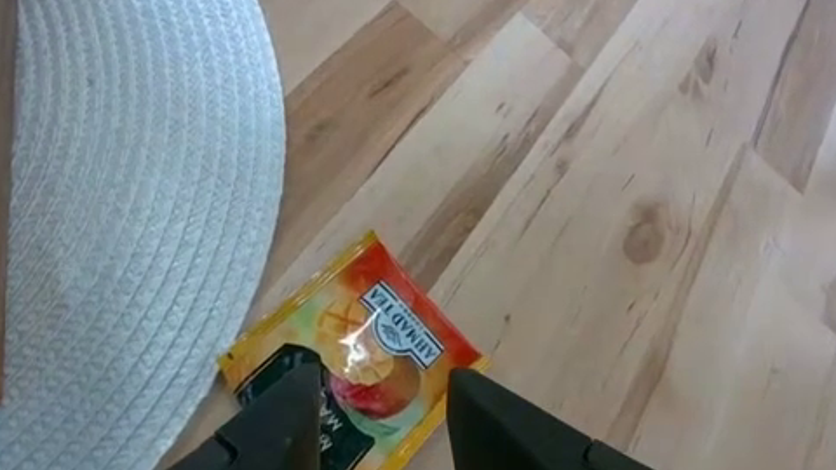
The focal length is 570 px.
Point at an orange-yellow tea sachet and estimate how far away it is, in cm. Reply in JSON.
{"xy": [366, 352], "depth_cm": 19.2}
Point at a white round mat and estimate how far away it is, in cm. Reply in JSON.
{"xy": [133, 208], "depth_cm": 18.2}
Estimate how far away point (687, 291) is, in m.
0.249
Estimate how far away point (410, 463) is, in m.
0.186
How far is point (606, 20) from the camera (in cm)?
29.3
